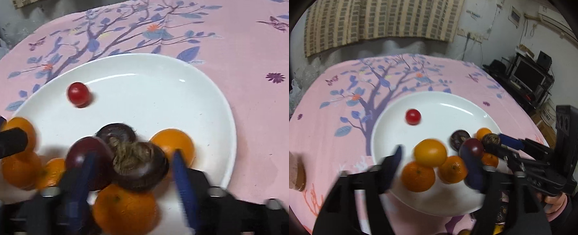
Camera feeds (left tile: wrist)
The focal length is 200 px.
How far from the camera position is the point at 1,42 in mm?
996

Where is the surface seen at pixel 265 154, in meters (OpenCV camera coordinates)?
(0.109, 0.035, 0.155)

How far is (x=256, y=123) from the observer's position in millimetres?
180

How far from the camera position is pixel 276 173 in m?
0.140

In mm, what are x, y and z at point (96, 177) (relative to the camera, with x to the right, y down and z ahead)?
(-32, 42, 131)

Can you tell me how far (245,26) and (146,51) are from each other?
20.3cm

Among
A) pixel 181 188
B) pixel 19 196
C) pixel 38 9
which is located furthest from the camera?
pixel 38 9

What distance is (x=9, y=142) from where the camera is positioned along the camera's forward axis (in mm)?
113

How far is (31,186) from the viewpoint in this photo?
167 mm

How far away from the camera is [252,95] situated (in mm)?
206

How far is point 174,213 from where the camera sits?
136 mm

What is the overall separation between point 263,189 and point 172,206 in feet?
0.250

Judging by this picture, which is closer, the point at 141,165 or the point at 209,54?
the point at 141,165

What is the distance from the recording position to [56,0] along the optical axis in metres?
0.983

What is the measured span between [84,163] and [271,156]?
0.155 m

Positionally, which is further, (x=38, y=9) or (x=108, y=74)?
(x=38, y=9)

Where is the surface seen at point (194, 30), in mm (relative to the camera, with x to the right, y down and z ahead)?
(95, -162, 341)

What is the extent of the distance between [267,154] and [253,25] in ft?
0.939

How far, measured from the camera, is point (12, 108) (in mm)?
298

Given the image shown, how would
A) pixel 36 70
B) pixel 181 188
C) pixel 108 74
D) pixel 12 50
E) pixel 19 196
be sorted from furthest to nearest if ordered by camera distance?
pixel 12 50 > pixel 36 70 > pixel 108 74 > pixel 19 196 > pixel 181 188

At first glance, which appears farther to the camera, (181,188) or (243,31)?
(243,31)

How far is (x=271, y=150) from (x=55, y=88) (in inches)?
10.73

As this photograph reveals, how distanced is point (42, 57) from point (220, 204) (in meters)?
0.472
